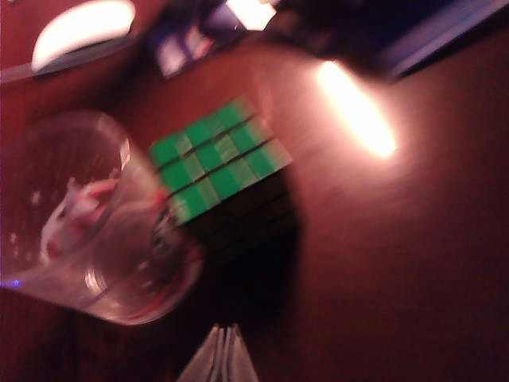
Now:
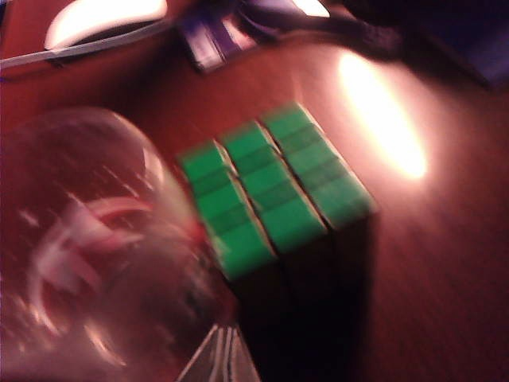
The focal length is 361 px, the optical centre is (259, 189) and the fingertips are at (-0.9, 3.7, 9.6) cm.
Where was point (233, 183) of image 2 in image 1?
[190, 165]
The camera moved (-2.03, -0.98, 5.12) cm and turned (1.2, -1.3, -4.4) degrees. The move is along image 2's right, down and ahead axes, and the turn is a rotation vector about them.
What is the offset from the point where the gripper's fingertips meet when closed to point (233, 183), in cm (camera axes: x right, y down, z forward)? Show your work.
In image 1: (190, 165)
Lens distortion: small
Without the rotation = (190, 165) rotated by (-1.2, 1.3, 4.4) degrees = (200, 168)
Parallax in x = 200 - 233 = -33 px
Pixels from centre = 200 - 259 = -59 px
Depth = (focal length * move right - pixels from centre * move ahead) / parallax = (361 * (-2.03) - (-59) * 5.12) / (-33) = (-732.83 - (-302.08)) / (-33) = -430.75 / (-33) = 13.1 cm
Right of the camera = (x - centre x) * depth / focal length = (233 - 259) * 13.1 / 361 = -0.9 cm
Down from the camera = (y - centre y) * depth / focal length = (183 - 189) * 13.1 / 361 = -0.2 cm
Offset = (right, down, depth) - fingertips = (-0.9, -0.2, 13.1) - (-0.9, 3.7, 9.6) = (0.0, -3.9, 3.5) cm
Would the fingertips close on that exact spot? no
